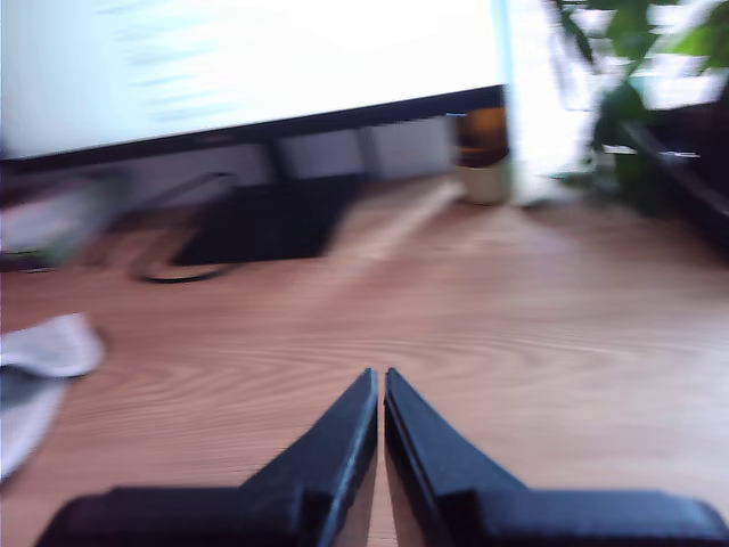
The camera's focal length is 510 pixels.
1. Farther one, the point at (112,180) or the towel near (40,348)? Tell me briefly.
Farther: the point at (112,180)
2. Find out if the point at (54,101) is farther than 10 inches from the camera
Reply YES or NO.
YES
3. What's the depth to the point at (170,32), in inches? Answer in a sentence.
I'd estimate 17.5 inches.
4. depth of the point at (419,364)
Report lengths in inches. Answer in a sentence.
It's roughly 13.4 inches from the lens.
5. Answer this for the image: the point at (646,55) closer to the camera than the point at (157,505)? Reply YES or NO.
NO
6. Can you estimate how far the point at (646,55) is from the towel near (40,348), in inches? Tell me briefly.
Just about 21.2 inches.
